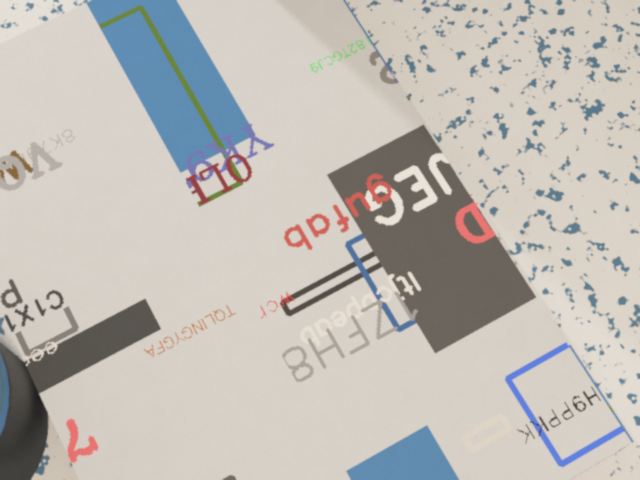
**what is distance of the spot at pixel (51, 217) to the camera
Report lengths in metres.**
Its depth is about 0.35 m.

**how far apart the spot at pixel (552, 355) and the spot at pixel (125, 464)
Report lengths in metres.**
I get 0.13 m.

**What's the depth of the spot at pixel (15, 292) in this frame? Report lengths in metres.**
Around 0.34 m.

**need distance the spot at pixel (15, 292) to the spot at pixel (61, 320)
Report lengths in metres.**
0.02 m

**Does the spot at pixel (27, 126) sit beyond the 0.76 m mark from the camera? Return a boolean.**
False

